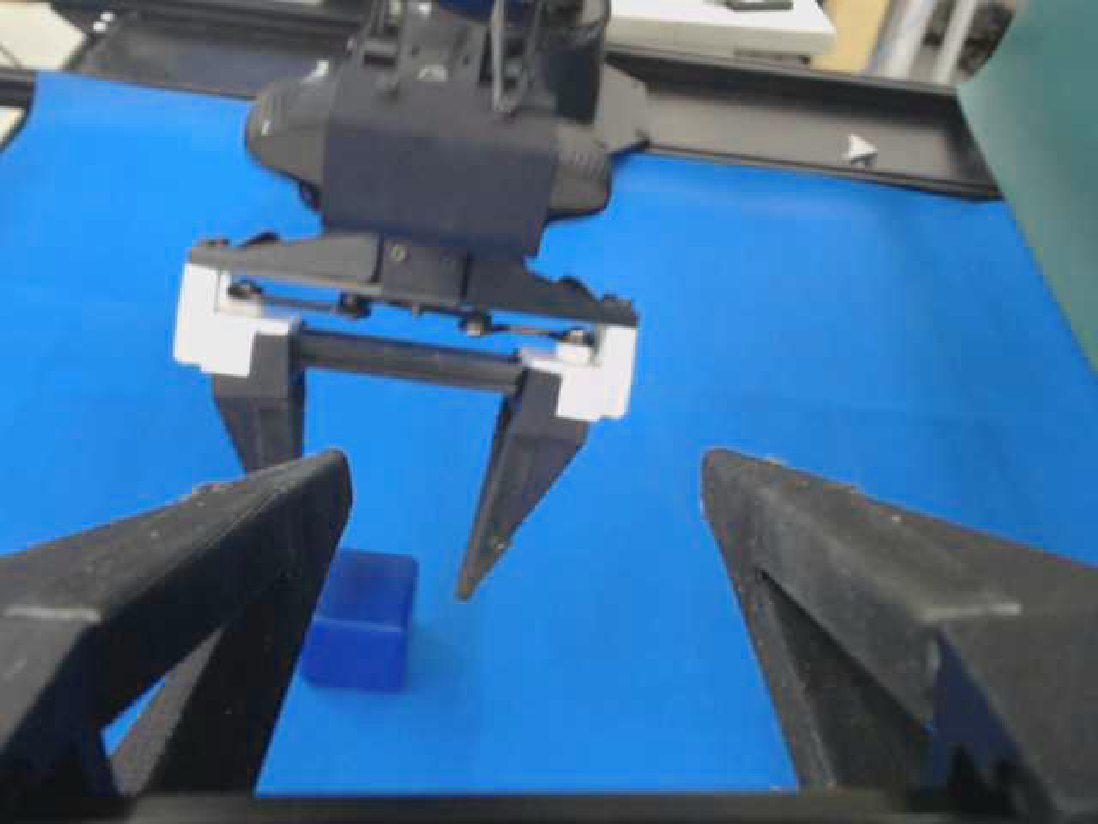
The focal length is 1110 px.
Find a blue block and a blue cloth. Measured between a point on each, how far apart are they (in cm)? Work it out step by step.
Blue block: pixel (355, 644), depth ≈ 41.5 cm
Blue cloth: pixel (867, 335), depth ≈ 65.4 cm
Offset in the image plane ≈ 29.3 cm
Depth offset = 65.4 − 41.5 = 23.9 cm
Straight-line distance = √(offset in the image plane² + depth offset²) = √(29.3² + 23.9²) = 37.8 cm
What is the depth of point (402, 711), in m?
0.432
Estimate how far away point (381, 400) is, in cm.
56.2
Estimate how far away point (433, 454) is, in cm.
54.0
